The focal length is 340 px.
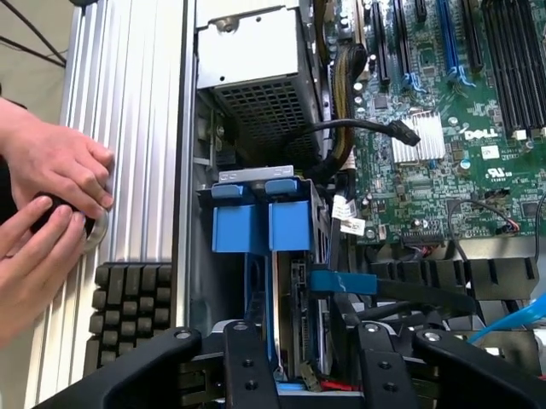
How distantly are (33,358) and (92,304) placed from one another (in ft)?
0.40

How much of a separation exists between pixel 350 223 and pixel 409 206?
0.261 feet

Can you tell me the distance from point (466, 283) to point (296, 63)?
0.17 m

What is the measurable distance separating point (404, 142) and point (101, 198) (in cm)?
32.5

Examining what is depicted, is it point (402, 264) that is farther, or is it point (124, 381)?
point (402, 264)

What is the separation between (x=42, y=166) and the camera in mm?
351

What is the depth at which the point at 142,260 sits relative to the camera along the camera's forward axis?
1.220ft

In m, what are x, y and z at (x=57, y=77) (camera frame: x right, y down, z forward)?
(-1.006, -0.610, 1.552)

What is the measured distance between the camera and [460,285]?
209 mm

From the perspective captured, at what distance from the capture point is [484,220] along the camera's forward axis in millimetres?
279

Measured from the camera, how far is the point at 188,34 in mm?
205

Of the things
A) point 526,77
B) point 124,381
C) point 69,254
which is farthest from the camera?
point 69,254

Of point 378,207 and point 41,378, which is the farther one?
point 41,378

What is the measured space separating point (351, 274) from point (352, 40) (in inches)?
11.26

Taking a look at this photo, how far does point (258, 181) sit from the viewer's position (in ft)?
0.63

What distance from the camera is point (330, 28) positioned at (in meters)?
0.35

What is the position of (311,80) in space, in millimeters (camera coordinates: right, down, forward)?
(30, -98, 256)

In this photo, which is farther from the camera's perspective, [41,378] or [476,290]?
[41,378]

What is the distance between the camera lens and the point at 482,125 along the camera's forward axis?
0.29 metres

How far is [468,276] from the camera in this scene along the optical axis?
0.692ft

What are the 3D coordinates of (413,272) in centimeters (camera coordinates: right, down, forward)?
(9.1, 4.2, 21.7)

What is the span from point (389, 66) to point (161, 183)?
0.27 m

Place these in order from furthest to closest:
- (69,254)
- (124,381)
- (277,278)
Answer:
(69,254), (277,278), (124,381)
